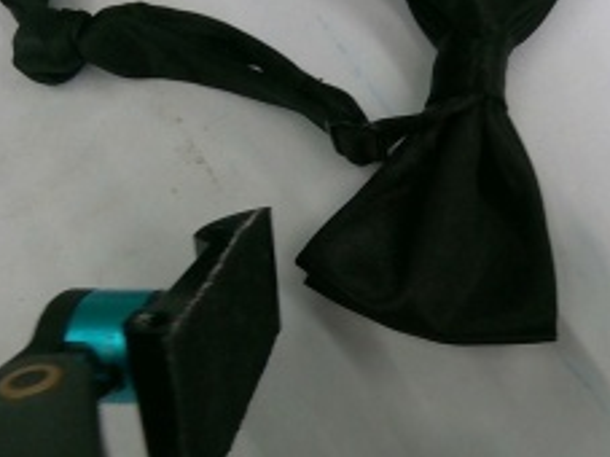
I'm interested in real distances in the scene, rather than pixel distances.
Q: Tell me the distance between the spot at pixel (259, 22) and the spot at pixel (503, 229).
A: Around 7.4 centimeters.
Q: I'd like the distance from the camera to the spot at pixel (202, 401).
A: Around 6.9 centimeters.
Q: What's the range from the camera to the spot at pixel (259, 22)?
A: Around 13.4 centimeters.
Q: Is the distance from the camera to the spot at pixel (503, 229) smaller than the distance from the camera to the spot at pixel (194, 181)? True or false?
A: True.
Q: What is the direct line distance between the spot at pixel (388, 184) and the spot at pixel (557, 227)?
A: Around 3.7 centimeters.
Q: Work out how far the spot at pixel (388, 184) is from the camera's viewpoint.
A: Around 11.0 centimeters.
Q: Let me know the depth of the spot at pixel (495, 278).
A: Around 9.7 centimeters.
